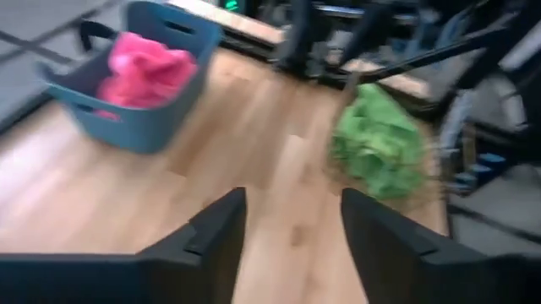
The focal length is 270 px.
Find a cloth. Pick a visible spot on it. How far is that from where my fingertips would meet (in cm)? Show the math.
Where the fingertips would meet: pixel (297, 202), depth ~ 11.0 cm
Cloth: pixel (376, 144), depth ~ 47.1 cm
Ahead = object depth - fingertip depth = 47.1 - 11.0 = 36.1 cm
Right of the fingertips ~ 17.0 cm
Down from the fingertips ~ -3.5 cm
Straight-line distance = sqrt(ahead**2 + right**2 + down**2) = sqrt(36.1**2 + 17.0**2 + (-3.5)**2) = 40.1 cm
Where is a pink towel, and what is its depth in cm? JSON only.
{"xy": [153, 70], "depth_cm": 44.1}
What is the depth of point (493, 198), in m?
1.96
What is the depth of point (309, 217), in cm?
44.7
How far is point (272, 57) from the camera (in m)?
0.69
